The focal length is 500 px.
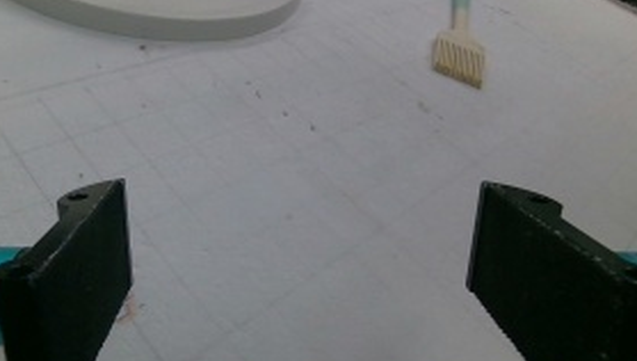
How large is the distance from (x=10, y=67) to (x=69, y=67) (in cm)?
2.3

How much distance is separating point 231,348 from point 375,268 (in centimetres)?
6.4

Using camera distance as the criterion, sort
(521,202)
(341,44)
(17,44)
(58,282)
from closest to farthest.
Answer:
1. (58,282)
2. (521,202)
3. (17,44)
4. (341,44)

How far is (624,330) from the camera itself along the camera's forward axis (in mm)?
73

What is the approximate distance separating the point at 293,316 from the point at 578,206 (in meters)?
0.17

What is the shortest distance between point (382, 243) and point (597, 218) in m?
0.12

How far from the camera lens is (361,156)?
0.748ft

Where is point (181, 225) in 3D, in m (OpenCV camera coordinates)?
(-0.048, 0.015, 0.167)

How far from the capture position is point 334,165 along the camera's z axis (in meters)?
0.22

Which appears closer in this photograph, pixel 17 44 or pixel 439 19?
pixel 17 44

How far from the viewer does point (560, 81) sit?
359 mm

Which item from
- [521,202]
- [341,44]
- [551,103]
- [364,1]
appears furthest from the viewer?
[364,1]

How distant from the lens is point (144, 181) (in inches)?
6.86

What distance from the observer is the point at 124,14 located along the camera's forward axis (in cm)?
22.6

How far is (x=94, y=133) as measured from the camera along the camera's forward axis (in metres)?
0.18

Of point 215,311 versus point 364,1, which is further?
point 364,1

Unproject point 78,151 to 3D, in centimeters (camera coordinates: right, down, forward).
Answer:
(-8.8, -1.1, 17.3)

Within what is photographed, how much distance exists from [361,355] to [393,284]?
33 millimetres

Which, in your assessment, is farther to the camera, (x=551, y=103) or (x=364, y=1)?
(x=364, y=1)

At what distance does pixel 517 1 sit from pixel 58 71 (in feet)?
1.28

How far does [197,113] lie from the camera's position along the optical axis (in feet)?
0.69

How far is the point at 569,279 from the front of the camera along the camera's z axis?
3.25 inches

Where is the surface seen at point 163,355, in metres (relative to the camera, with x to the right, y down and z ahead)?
(-0.044, 0.049, 0.134)
